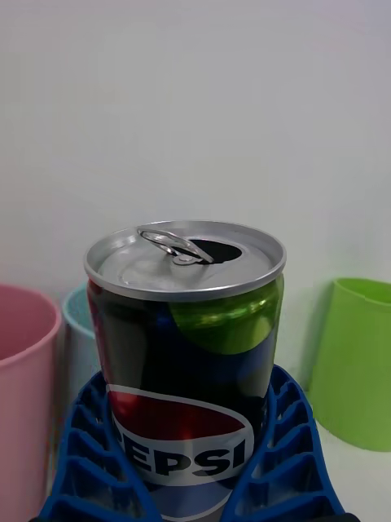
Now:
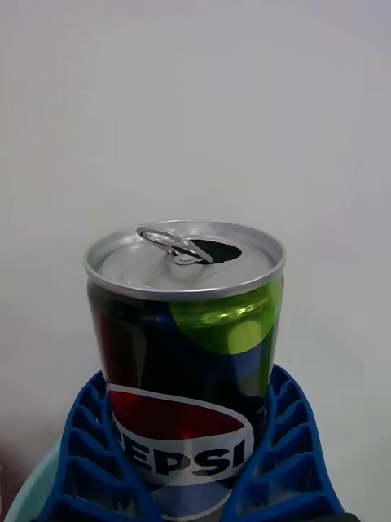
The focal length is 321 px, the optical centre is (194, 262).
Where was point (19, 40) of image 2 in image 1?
[74, 57]
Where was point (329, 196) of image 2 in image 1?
[221, 154]
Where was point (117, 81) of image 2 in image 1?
[119, 83]
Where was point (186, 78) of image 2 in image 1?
[151, 86]
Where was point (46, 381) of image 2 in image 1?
[59, 261]
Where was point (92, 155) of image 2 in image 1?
[103, 118]
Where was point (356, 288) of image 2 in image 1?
[239, 209]
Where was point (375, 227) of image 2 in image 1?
[245, 174]
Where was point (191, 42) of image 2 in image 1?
[155, 69]
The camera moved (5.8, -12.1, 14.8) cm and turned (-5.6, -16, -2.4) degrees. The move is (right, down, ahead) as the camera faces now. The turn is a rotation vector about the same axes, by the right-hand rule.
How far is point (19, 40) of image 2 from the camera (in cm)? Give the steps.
Same point in image 1: (74, 57)
Lens distortion: small
With the camera's turn undone = (74, 57) rotated by (5.6, 16, 2.4) degrees = (173, 21)
Disparity in x = 173 - 19 = 154 px
Pixels from centre = 173 - 194 = -21 px
Depth = (focal length × move right - pixels from centre × move ahead) / disparity = (321 × 5.8 - (-21) × 14.8) / 154 = (1861.8 - (-310.8)) / 154 = 2172.6 / 154 = 14.1 cm
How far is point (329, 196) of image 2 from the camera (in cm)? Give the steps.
Same point in image 1: (221, 154)
Lens distortion: small
With the camera's turn undone = (221, 154) rotated by (5.6, 16, 2.4) degrees = (325, 112)
Disparity in y = 112 - 196 = -84 px
Pixels from centre = 112 - 262 = -150 px
Depth = (focal length × move down - pixels from centre × move ahead) / disparity = (321 × (-12.1) - (-150) × 14.8) / (-84) = (-3884.1 - (-2220)) / (-84) = -1664.1 / (-84) = 19.8 cm
